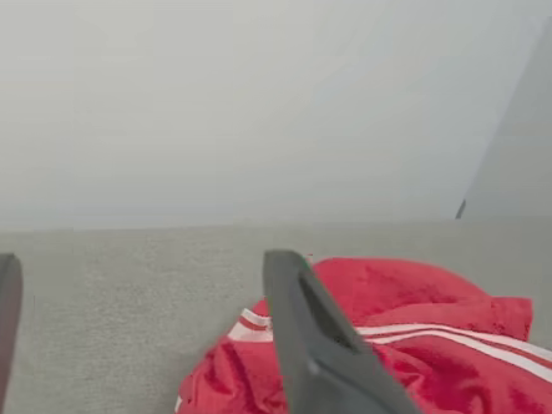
Prompt: From where this photo was taken, how far away is the point at <339, 29>?
Response: 694 mm

Prompt: Pick the farther one: the point at <501, 279> or the point at <430, 75>.
Response: the point at <430, 75>

Prompt: Looking at this photo, what's the depth of the point at <415, 269>?
Response: 402 mm

Prompt: Looking at this photo, is the point at <299, 5> farther from the camera than the point at <269, 208>?
Response: no

Prompt: How far is the point at <504, 267> from me, looking through this camera?
Response: 598 mm

Prompt: Compute the norm of the vector from the point at <504, 267> to the point at <415, 269>.
Response: 229 mm

